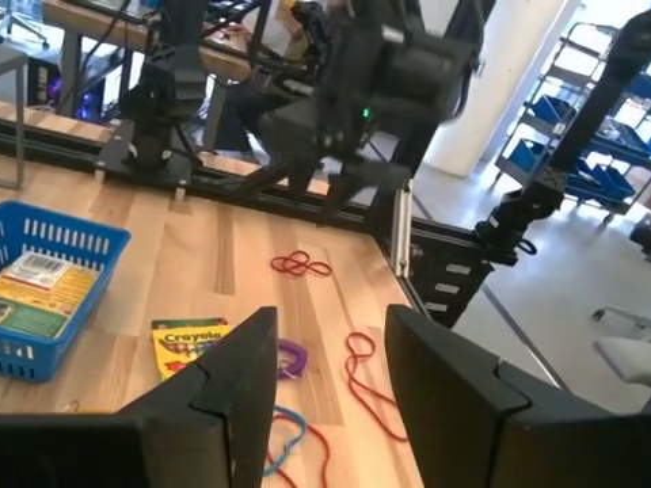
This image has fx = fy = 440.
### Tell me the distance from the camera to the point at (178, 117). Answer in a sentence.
It's roughly 1.9 feet from the lens.

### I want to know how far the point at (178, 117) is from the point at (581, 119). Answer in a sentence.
My estimate is 1.9 feet.

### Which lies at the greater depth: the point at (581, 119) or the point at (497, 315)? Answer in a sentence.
The point at (497, 315) lies farther out.

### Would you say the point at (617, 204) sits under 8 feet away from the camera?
No.

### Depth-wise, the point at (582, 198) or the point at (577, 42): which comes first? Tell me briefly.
Going with the point at (577, 42).

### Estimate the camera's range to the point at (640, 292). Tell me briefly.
11.9 feet.

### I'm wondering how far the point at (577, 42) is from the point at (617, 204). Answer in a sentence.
I'd say 5.8 feet.

